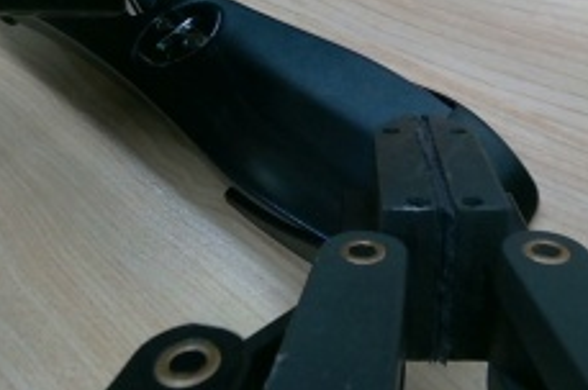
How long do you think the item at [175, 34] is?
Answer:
2.7 centimetres.
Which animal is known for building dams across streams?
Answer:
The beaver
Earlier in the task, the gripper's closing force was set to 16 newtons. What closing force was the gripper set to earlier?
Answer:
16 newtons
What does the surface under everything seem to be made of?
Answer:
It seems to be made of wood or a wood-look laminate.
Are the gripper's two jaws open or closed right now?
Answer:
Closed
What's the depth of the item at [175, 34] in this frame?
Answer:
16.0 centimetres.
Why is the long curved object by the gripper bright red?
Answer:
It isn't red; the long curved object is black or very dark.
